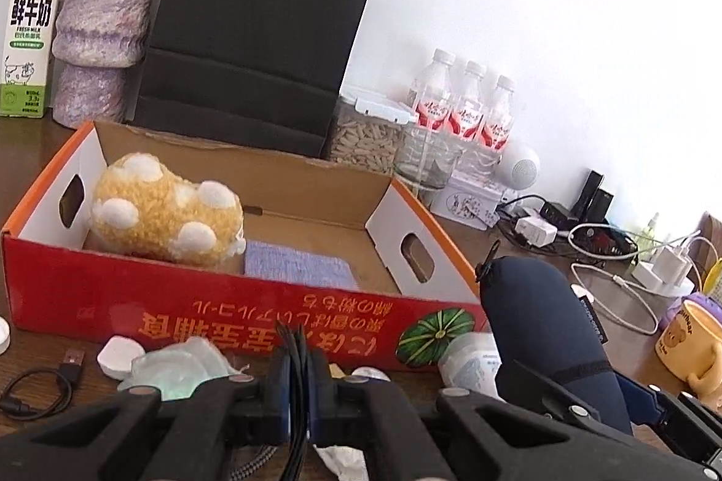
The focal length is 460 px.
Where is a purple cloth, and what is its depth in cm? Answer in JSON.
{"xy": [266, 262], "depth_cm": 38.9}
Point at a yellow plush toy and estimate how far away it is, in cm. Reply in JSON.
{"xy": [147, 212], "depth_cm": 26.8}
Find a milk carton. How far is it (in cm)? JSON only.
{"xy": [24, 81], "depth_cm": 53.1}
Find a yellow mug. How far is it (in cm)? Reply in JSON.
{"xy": [687, 333], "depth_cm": 41.9}
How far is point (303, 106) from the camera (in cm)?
57.4
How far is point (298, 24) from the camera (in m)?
0.524
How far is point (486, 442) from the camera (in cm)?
7.1
